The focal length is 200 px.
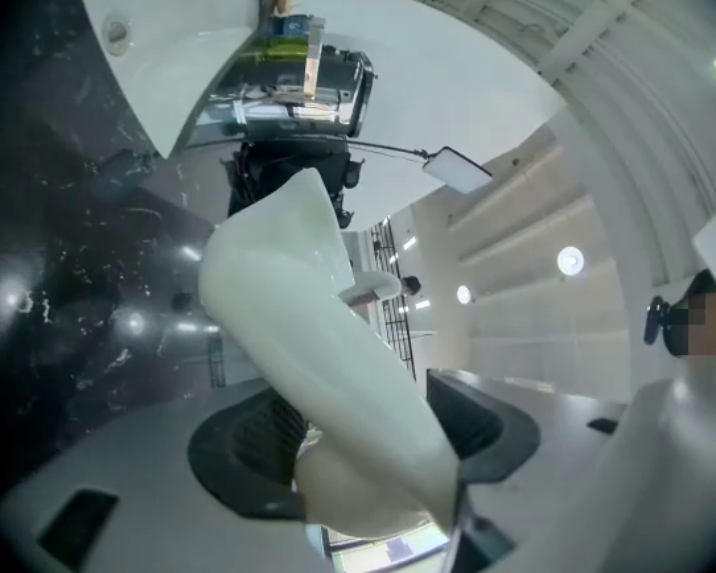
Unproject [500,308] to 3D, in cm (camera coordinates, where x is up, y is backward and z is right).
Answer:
(-76.6, -557.4, 456.2)

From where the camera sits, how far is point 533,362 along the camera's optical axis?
14.198ft

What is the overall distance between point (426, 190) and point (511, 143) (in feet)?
5.413

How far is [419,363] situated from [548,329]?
4.091 meters

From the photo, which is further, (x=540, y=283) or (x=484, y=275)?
(x=484, y=275)

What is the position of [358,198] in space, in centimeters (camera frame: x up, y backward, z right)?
(146.6, -312.9, 0.3)

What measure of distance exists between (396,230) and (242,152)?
22.905 feet

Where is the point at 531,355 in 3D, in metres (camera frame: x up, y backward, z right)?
(-2.058, -4.388, 4.865)

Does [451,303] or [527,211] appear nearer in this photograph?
[527,211]

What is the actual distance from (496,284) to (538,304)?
1608 millimetres

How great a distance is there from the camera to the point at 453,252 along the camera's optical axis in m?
7.457

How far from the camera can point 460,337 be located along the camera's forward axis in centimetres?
684.4

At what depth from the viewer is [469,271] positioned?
682.4 cm

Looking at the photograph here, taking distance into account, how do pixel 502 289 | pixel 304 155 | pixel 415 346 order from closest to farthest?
pixel 304 155
pixel 502 289
pixel 415 346

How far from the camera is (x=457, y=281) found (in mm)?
7209

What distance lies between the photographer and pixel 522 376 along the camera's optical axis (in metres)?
4.608

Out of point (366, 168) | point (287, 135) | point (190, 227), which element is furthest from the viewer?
point (366, 168)

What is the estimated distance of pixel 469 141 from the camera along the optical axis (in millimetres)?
2042

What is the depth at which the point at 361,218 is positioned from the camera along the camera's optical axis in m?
3.980

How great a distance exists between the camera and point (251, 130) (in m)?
1.018

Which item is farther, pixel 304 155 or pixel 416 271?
pixel 416 271

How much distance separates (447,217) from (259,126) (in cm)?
791.7

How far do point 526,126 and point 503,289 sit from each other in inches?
195.81
